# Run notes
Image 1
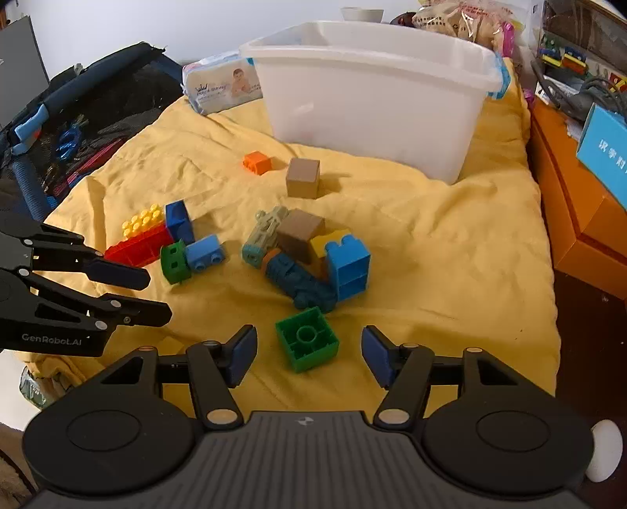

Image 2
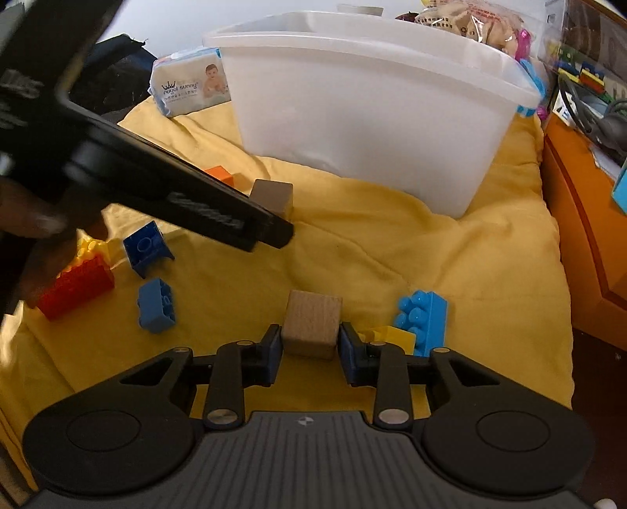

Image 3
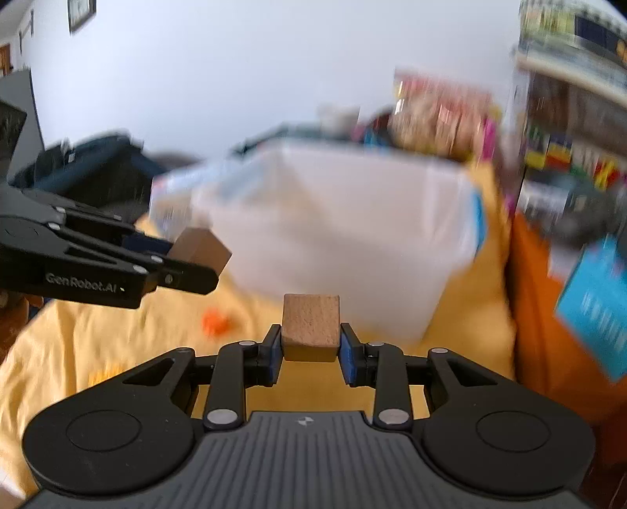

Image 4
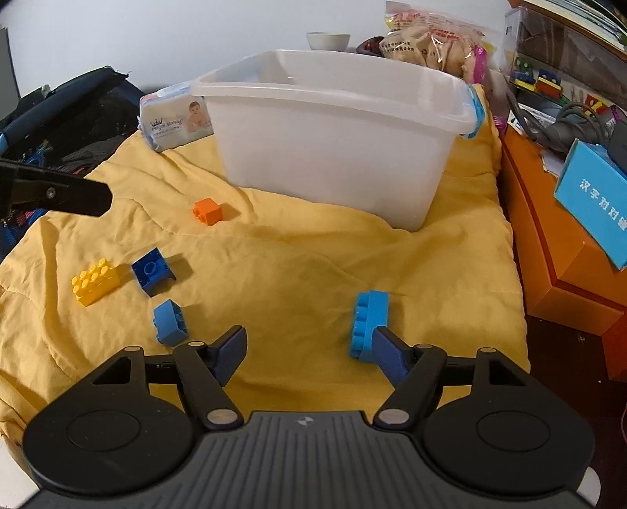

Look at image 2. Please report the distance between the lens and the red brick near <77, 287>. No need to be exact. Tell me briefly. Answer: 0.17 m.
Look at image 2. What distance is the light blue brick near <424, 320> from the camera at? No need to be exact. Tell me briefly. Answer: It's about 0.15 m away.
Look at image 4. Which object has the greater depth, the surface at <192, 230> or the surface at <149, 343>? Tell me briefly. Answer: The surface at <192, 230> is more distant.
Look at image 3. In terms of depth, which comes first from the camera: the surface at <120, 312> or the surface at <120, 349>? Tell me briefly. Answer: It looks like the surface at <120, 349> is nearer.
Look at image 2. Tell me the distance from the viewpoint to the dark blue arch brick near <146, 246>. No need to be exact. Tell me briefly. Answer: That's 0.19 m.
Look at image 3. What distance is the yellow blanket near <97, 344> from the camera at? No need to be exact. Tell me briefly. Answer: 0.28 m from the camera.
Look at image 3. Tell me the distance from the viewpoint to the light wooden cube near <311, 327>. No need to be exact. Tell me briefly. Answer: 0.13 m or so.
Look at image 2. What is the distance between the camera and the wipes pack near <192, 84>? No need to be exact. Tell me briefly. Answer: 0.33 m, roughly.
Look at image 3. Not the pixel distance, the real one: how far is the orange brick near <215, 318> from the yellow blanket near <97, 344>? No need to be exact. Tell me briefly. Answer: Estimated: 0.16 m.
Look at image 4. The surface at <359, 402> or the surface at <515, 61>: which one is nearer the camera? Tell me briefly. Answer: The surface at <359, 402> is nearer the lens.
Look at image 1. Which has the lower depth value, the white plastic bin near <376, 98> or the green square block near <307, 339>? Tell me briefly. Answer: Closer: the green square block
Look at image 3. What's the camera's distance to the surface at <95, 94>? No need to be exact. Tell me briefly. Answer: I'd say 0.90 m.
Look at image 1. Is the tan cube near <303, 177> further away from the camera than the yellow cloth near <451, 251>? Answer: Yep.
